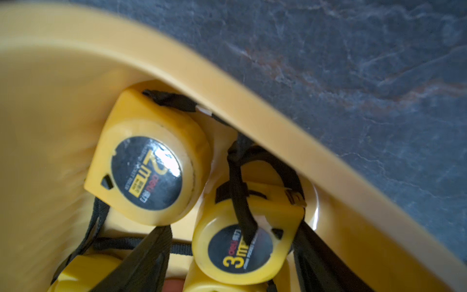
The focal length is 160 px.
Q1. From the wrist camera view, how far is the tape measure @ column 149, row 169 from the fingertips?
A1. About 2.3 inches

